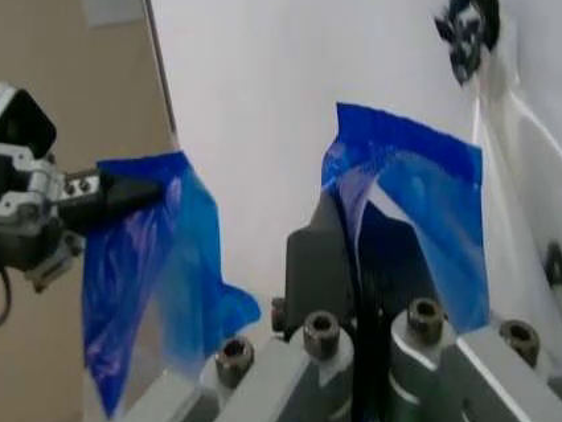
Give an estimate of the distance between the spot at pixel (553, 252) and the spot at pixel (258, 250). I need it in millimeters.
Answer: 491 millimeters
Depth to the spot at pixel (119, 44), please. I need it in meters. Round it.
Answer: 2.25 meters
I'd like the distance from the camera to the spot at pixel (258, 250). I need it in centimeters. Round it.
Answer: 76 centimeters
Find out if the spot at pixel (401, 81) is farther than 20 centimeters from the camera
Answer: Yes
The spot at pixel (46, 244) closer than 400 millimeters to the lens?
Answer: Yes
